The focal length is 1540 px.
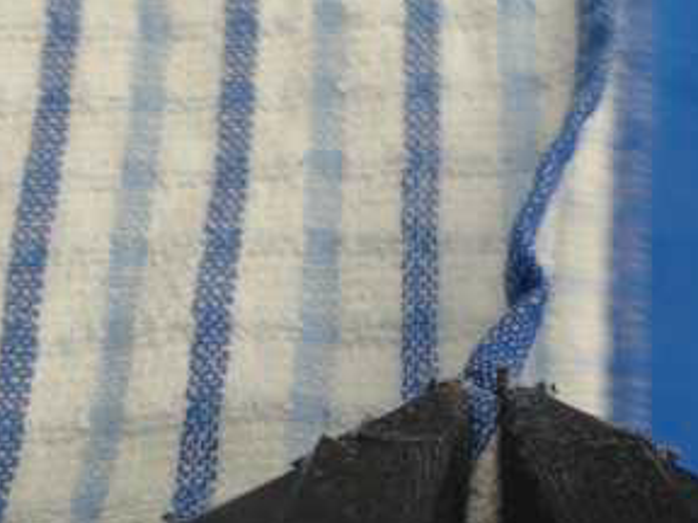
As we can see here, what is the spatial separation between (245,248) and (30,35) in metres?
0.049

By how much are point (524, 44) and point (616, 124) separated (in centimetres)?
2.0

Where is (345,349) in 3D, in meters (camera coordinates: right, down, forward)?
(-0.001, 0.013, 0.224)

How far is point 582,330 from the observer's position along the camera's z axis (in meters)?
0.233

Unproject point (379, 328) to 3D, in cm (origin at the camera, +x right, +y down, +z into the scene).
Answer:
(0.4, 1.0, 22.5)

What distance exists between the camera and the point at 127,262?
227mm

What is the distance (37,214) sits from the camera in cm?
23.0

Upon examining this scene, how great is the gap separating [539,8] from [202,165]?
0.193ft

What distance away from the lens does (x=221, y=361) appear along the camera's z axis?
0.720 feet

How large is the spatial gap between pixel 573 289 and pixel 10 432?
0.086 metres

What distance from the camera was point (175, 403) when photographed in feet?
0.712

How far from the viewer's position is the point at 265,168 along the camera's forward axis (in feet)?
0.765

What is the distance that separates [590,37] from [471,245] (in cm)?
4.0

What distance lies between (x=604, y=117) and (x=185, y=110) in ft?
0.218

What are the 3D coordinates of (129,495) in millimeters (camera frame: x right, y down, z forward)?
(-30, 32, 213)

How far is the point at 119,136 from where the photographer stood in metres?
0.235

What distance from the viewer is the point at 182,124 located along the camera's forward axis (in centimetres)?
23.6

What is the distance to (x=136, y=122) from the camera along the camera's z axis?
0.776 ft
